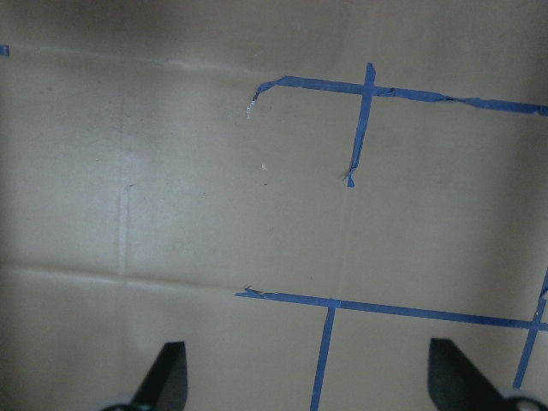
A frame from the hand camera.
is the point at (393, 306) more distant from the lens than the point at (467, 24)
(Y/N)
Y
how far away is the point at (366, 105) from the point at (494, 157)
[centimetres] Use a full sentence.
The point at (494, 157) and the point at (366, 105) are 14.8 centimetres apart.
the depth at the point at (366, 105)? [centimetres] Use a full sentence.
The point at (366, 105) appears at a camera distance of 41.3 centimetres.
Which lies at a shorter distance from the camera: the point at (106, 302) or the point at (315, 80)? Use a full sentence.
Of the point at (106, 302) and the point at (315, 80), the camera is closer to the point at (315, 80).
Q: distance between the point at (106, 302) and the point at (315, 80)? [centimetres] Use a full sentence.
Taking depth into account, the point at (106, 302) and the point at (315, 80) are 34.9 centimetres apart.
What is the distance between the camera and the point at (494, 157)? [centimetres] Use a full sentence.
In this image, the depth of the point at (494, 157) is roughly 42.2 centimetres.
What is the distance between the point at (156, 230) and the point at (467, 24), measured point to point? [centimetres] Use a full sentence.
The Euclidean distance from the point at (156, 230) to the point at (467, 24) measures 38.9 centimetres.
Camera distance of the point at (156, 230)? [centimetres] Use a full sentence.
The range from the camera to the point at (156, 230) is 45.0 centimetres.
